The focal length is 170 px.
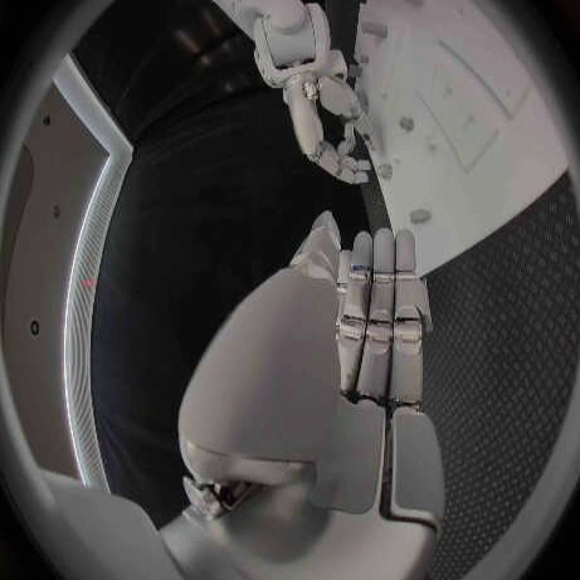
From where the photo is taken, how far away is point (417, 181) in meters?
0.182

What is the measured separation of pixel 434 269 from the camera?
0.588 ft

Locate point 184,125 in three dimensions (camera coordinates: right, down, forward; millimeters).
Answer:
(-855, -1058, 986)

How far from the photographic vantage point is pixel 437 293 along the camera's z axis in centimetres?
17.8

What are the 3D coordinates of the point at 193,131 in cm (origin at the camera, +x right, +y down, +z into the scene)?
(-72.4, -94.0, 95.3)

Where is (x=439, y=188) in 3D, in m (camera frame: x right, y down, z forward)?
(0.179, -0.099, 0.145)

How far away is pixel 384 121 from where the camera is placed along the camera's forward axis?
0.212 meters

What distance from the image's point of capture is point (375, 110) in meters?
0.222

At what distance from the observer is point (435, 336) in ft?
0.593

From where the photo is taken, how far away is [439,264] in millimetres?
169

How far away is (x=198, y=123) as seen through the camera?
3.159 ft

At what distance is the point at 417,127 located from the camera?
5.94 inches
